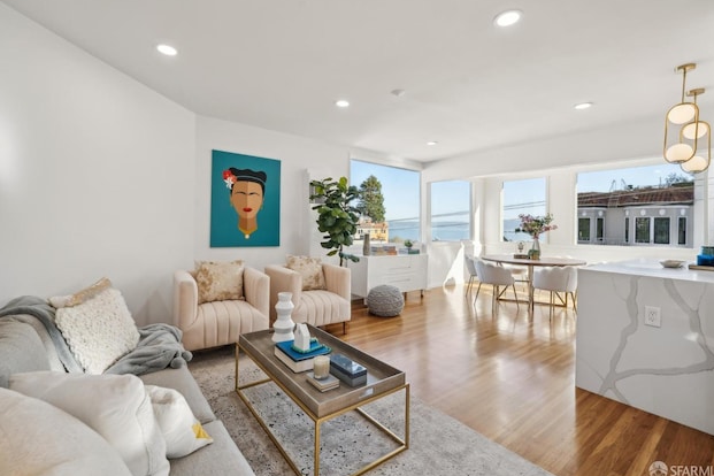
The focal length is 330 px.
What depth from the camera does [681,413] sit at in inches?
81.2

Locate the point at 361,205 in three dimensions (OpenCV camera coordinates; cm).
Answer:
(7, -53, 536)

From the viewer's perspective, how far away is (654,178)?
543cm

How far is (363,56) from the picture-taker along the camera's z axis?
254cm

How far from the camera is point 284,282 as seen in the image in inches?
136

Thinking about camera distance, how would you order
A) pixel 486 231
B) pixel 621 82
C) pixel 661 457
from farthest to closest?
pixel 486 231 → pixel 621 82 → pixel 661 457

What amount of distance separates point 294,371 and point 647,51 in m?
3.30

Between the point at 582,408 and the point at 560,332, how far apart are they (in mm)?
1754

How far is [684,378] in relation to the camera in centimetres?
206

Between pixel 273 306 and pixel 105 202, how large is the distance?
1805 mm

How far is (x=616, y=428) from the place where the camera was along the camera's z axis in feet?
6.63

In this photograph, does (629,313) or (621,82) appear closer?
(629,313)

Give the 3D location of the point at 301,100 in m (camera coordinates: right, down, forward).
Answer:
(-0.58, -1.43, 3.42)

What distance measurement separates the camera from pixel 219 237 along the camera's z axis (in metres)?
4.02

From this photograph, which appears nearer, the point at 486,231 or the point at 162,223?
the point at 162,223

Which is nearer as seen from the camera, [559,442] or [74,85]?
[559,442]

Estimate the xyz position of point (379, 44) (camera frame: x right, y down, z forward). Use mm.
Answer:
(165, -1394, 2362)

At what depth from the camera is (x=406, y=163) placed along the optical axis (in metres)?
6.16

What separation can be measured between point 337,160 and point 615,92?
3437mm

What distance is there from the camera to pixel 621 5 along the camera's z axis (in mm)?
1914

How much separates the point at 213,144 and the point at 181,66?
131 centimetres

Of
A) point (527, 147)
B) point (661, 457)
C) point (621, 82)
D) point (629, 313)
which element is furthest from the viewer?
point (527, 147)

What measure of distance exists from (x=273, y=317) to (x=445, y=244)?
4.10 metres
